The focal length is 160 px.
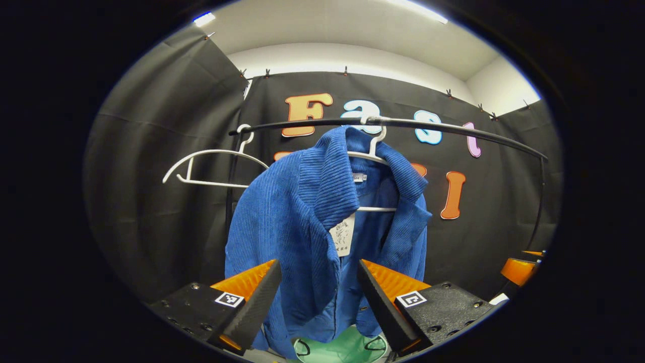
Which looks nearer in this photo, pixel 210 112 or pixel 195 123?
pixel 195 123

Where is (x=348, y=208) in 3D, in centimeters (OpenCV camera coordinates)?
(2.6, 2.6, 15.3)

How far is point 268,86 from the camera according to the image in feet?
2.877

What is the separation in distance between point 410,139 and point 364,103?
1.126 feet

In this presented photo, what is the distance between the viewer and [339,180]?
166mm

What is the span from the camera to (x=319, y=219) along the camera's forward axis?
0.179 metres

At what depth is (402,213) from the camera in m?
0.258

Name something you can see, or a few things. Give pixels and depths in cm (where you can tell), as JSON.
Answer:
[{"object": "empty white hanger", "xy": [211, 169]}, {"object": "blue corduroy shirt", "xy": [302, 222], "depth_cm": 19.5}, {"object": "black rail", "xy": [443, 128], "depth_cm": 22.1}]

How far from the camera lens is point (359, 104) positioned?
78.9 centimetres

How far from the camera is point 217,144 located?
0.717m

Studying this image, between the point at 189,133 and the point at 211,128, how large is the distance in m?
0.162

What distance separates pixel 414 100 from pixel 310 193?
3.251ft

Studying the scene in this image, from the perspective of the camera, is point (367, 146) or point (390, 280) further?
point (367, 146)

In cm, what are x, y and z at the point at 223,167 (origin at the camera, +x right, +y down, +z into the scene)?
(-55.7, -11.2, 78.2)

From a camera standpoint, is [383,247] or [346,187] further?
[383,247]

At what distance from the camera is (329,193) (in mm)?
173

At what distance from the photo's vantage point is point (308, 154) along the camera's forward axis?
214 millimetres

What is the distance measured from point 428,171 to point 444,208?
26.3cm
